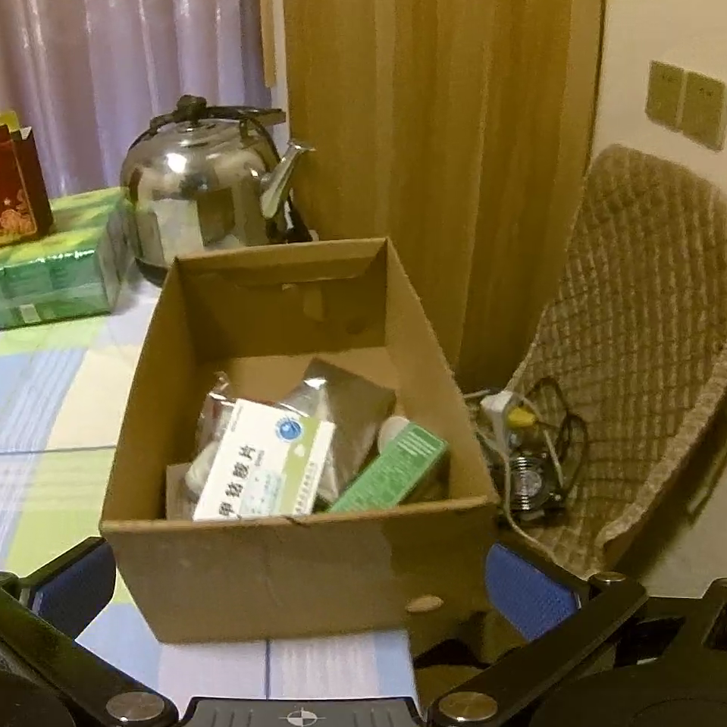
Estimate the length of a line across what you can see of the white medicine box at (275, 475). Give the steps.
True size: about 7.2 cm
Endpoints: (215, 454), (317, 490)
Apparent size = sqrt((317 - 215)^2 + (490 - 454)^2) = 108 px
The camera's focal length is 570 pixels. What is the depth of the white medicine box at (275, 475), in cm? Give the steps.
Depth = focal length * true size / apparent size = 570 * 7.2 / 108 = 38.0 cm
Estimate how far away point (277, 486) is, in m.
0.362
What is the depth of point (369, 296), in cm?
56.3
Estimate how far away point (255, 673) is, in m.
0.341
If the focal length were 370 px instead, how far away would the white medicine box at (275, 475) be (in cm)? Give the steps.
Depth = focal length * true size / apparent size = 370 * 7.2 / 108 = 24.7 cm
